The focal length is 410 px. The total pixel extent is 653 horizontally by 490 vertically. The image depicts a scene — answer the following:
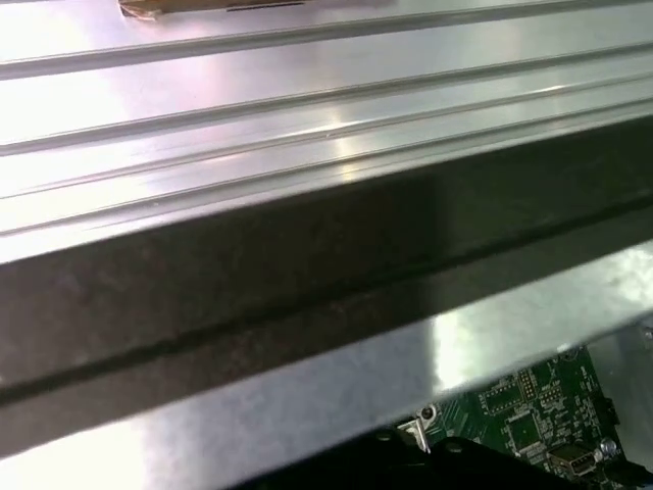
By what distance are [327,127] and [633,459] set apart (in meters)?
0.244

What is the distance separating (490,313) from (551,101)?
270 millimetres

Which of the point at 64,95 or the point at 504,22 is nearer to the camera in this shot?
the point at 64,95

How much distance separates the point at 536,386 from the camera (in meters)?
0.198

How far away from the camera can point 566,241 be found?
0.134 feet

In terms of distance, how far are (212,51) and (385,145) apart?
0.105m

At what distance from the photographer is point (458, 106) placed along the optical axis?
239mm

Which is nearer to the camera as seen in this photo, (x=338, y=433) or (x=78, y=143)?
(x=338, y=433)

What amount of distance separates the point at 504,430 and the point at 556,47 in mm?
238

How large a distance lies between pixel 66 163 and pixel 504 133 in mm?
238

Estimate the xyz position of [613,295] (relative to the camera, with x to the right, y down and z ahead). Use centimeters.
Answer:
(3.0, 0.5, 4.1)

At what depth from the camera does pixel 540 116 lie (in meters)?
0.250

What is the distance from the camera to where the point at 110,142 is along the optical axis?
0.194 m

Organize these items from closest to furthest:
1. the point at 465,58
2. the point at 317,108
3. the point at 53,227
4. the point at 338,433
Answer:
the point at 338,433 → the point at 53,227 → the point at 317,108 → the point at 465,58

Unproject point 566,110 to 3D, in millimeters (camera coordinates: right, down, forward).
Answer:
(154, -88, 255)

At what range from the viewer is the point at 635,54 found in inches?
10.83

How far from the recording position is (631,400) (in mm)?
224

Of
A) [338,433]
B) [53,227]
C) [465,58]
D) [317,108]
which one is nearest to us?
[338,433]

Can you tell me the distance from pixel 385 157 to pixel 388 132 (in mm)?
15

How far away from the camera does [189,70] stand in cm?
20.8

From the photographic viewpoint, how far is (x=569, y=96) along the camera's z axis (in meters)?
0.258

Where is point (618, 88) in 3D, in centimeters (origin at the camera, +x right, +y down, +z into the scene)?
(19.7, -10.7, 26.7)

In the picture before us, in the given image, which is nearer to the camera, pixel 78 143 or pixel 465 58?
pixel 78 143
